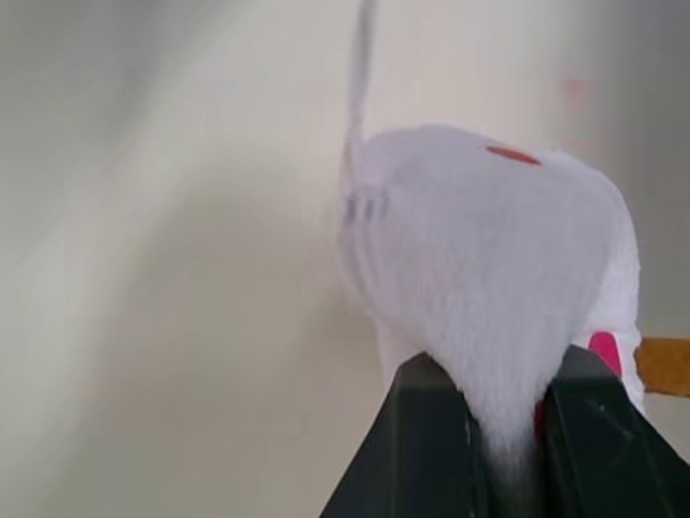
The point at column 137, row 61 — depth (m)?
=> The point at column 137, row 61 lies at roughly 0.185 metres from the camera.
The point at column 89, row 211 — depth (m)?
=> The point at column 89, row 211 lies at roughly 0.168 metres from the camera.
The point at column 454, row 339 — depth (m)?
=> The point at column 454, row 339 lies at roughly 0.076 metres from the camera.
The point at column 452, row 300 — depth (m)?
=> The point at column 452, row 300 lies at roughly 0.080 metres from the camera.
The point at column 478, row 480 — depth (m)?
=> The point at column 478, row 480 lies at roughly 0.062 metres from the camera.
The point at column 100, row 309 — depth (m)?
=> The point at column 100, row 309 lies at roughly 0.160 metres from the camera.
